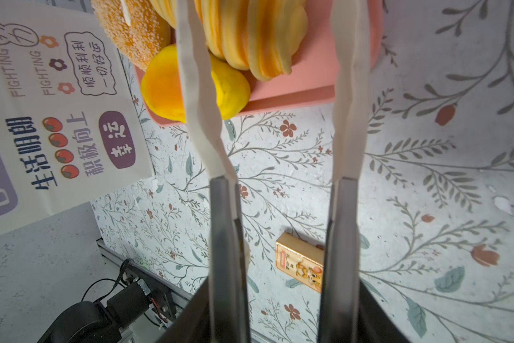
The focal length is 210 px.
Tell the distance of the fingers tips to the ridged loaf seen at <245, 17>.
About 12.5 cm from the ridged loaf seen at <245, 17>.
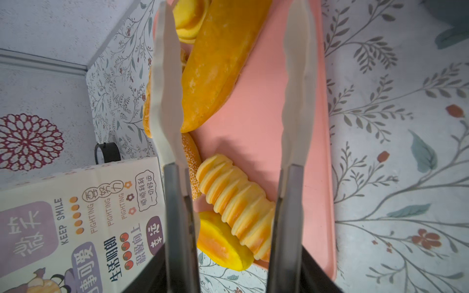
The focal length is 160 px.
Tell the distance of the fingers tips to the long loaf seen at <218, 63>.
About 15.2 cm from the long loaf seen at <218, 63>.
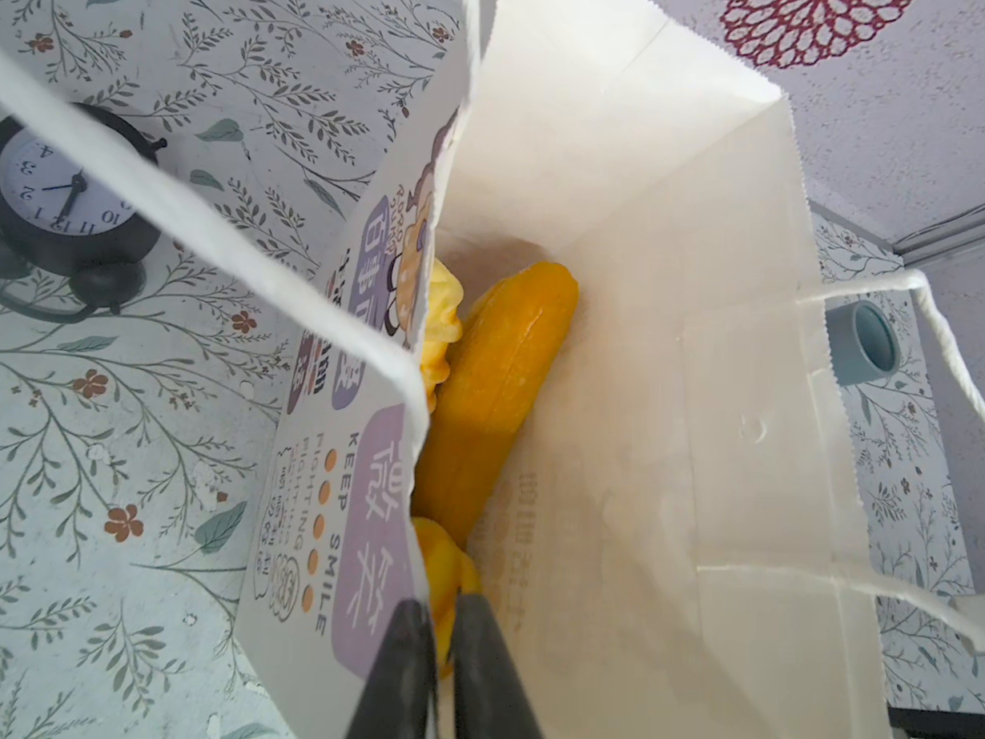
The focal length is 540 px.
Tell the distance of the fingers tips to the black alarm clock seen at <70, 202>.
About 32.0 cm from the black alarm clock seen at <70, 202>.
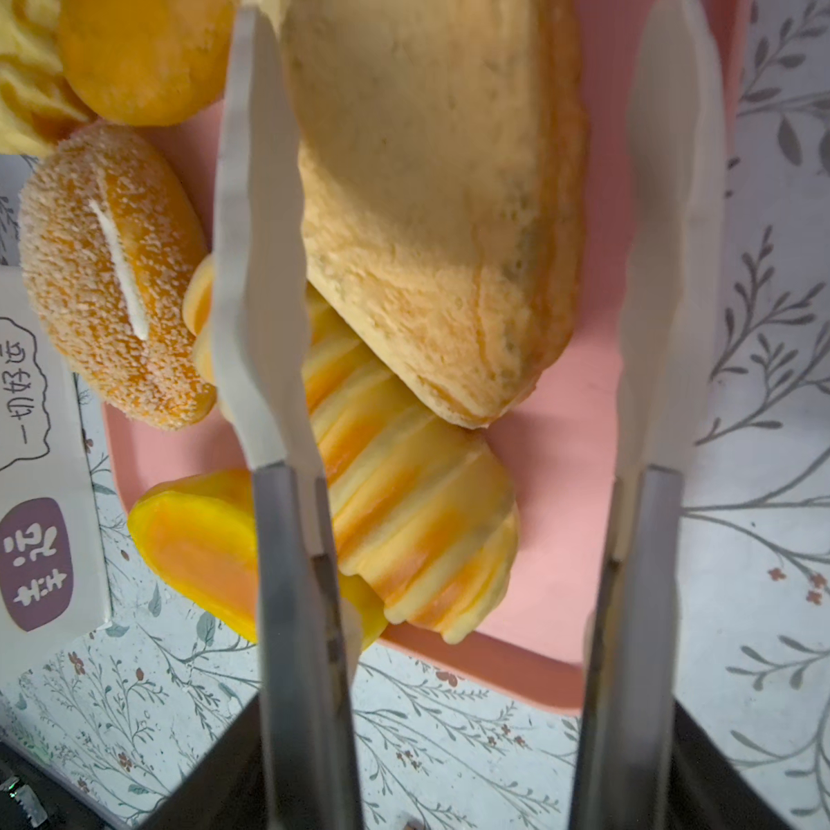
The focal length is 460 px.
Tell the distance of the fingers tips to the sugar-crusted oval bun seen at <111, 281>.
About 16.7 cm from the sugar-crusted oval bun seen at <111, 281>.
